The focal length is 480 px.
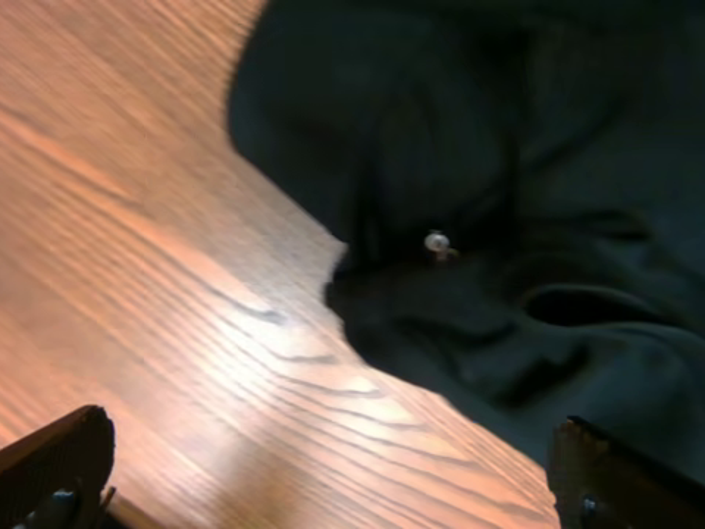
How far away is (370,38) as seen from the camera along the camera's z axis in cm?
20.3

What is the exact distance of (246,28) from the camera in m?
0.210

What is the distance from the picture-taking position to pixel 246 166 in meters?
0.229

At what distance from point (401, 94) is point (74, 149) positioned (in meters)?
0.171

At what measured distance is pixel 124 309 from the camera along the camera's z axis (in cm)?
26.7

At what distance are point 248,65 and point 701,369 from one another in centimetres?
24.3

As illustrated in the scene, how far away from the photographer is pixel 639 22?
18.6cm

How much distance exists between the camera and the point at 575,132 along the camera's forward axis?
20.1 cm

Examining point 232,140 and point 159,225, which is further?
point 159,225

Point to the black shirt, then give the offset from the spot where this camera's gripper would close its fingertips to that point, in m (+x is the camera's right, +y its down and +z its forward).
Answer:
(569, 191), offset (0.098, -0.065, 0.113)

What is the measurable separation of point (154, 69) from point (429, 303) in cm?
17.1

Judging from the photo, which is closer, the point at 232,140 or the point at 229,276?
the point at 232,140

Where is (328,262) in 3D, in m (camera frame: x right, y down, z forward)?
(-0.012, -0.001, 0.236)

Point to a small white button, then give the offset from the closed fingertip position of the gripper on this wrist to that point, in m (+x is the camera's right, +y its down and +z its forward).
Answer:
(438,243), offset (0.044, -0.044, 0.129)

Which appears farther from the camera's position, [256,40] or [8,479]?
[256,40]

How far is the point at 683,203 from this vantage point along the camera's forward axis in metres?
0.201

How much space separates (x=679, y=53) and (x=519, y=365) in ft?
0.467

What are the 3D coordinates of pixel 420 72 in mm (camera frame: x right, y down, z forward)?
(29, -82, 204)

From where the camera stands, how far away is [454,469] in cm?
25.9
